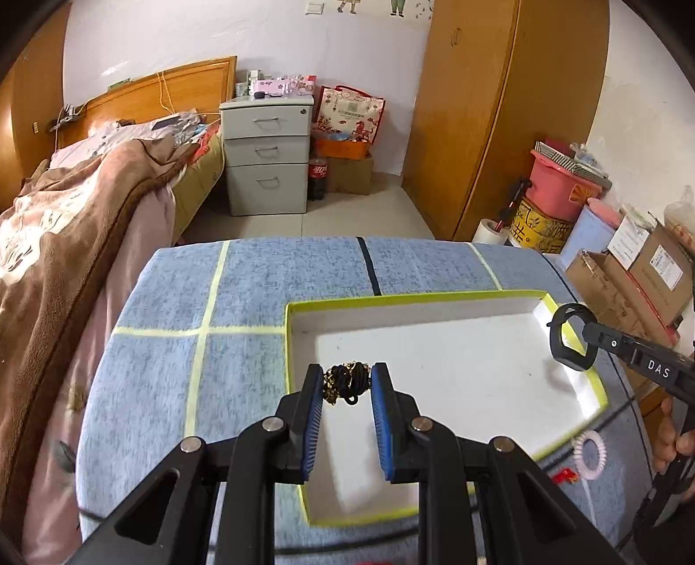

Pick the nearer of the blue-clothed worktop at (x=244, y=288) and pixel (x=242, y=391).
pixel (x=242, y=391)
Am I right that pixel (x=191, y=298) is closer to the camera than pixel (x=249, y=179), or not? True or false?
True.
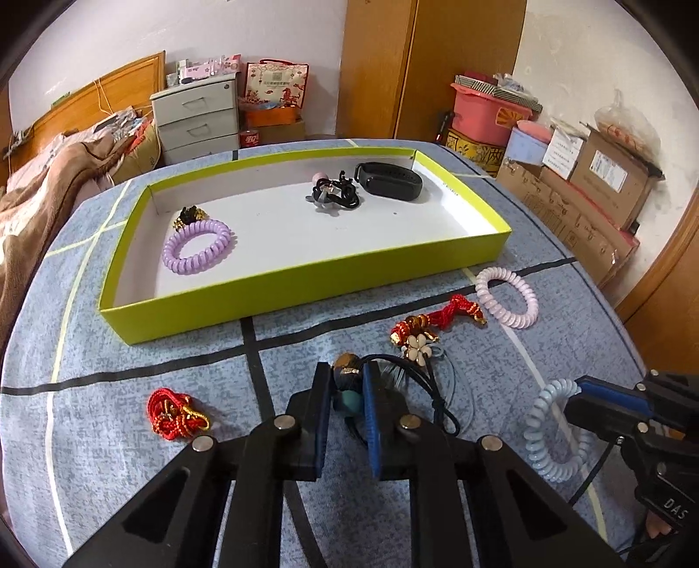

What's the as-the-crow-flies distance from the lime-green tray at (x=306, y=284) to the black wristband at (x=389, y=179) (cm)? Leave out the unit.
14.4
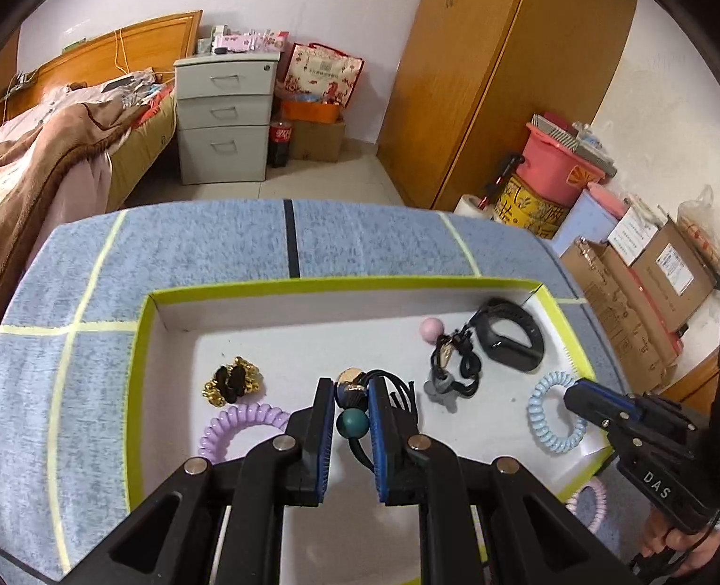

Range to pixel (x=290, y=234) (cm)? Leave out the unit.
21.2
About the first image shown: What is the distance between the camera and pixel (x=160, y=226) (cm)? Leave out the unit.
54.2
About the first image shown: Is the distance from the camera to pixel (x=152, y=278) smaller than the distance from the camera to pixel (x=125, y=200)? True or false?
True.
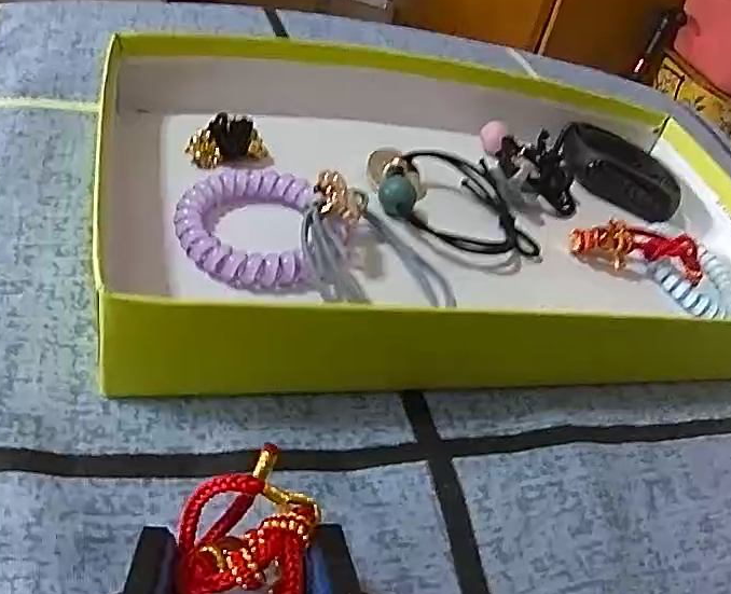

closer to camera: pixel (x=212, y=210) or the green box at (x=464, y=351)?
green box at (x=464, y=351)
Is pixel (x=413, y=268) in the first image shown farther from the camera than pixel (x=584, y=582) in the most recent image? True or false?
True.
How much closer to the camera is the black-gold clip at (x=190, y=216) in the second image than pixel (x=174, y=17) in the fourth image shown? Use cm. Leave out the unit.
14.3
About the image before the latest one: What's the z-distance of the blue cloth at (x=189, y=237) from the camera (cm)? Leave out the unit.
18.8
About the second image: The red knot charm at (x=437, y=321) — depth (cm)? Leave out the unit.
14.5
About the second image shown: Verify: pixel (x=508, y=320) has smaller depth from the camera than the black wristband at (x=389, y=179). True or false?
True.
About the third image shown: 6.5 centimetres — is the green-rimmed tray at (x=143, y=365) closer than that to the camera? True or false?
False.
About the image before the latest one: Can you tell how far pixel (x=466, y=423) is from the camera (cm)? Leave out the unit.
14.8
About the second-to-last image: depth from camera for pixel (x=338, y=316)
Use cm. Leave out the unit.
16.9
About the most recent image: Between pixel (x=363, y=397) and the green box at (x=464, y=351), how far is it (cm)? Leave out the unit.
2.9
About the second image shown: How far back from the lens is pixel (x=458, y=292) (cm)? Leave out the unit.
17.0
